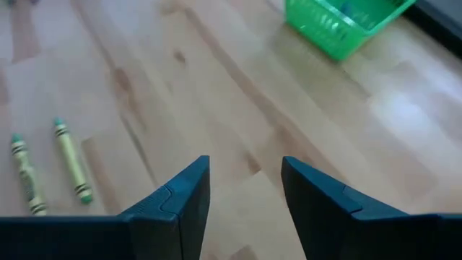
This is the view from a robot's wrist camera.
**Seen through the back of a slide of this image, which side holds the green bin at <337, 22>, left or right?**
Left.

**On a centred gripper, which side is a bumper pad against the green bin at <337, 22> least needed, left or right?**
Left.

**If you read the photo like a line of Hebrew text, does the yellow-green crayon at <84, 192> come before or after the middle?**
After.

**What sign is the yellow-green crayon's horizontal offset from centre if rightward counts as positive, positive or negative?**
Negative.

